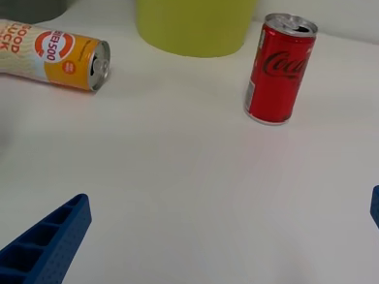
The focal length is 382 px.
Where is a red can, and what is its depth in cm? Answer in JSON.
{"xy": [279, 69], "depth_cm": 35.7}
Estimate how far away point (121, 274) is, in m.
0.232
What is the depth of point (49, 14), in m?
0.508
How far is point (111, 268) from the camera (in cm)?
23.4
